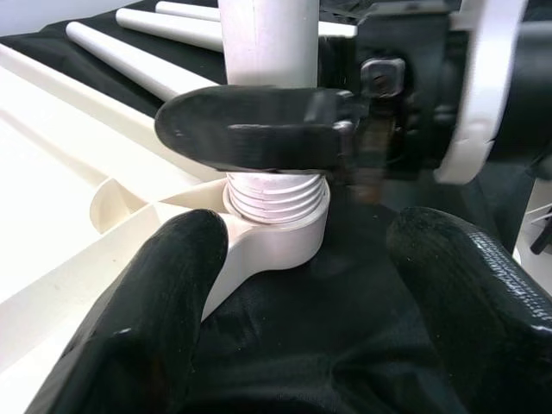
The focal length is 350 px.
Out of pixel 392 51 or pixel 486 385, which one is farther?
pixel 392 51

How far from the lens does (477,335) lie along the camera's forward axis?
0.208 ft

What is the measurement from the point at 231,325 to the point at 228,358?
1.6 centimetres

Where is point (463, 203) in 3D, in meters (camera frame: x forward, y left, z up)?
(0.236, -0.123, 0.002)

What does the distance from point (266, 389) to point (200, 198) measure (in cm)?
9.1

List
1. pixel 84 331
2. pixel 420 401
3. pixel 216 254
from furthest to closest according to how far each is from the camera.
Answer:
1. pixel 420 401
2. pixel 216 254
3. pixel 84 331

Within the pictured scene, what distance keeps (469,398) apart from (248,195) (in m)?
0.111

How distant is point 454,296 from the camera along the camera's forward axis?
0.069 metres

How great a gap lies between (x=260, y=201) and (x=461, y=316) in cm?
10.3

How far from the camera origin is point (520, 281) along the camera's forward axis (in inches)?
2.42

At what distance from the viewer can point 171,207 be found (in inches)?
6.48

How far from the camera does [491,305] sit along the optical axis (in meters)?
0.061

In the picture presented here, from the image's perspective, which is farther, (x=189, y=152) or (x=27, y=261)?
(x=27, y=261)

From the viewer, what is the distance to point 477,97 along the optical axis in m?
0.094

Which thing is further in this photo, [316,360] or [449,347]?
[316,360]

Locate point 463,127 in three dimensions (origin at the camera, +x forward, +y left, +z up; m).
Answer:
(0.099, -0.051, 0.022)

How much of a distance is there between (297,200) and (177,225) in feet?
0.269

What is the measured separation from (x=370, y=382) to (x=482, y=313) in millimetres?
105

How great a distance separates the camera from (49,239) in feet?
0.657

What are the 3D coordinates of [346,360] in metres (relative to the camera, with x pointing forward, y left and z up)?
(0.158, -0.029, -0.070)

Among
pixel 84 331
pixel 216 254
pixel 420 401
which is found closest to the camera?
pixel 84 331

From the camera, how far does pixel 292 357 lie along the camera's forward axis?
0.160 m

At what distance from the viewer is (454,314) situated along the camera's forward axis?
0.226ft
